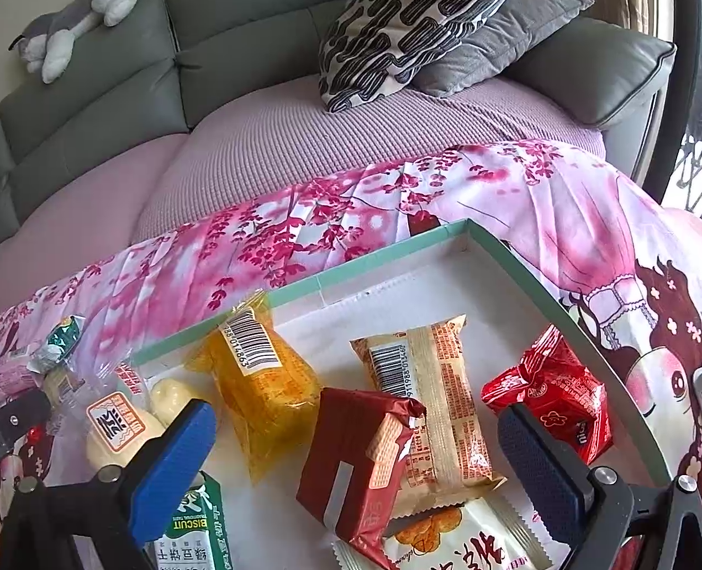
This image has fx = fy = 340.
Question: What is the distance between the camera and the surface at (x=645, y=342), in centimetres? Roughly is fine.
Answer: The surface at (x=645, y=342) sits about 17 cm away.

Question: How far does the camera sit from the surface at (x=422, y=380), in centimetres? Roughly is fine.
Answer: Roughly 15 cm from the viewpoint.

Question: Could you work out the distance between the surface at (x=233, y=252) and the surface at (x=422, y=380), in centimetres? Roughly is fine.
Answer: approx 23 cm

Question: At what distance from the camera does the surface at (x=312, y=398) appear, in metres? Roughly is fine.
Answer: 0.17 m or so.

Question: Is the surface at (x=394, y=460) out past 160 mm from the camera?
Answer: no

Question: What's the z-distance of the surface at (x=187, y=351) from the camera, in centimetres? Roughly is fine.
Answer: Somewhere near 23 cm.

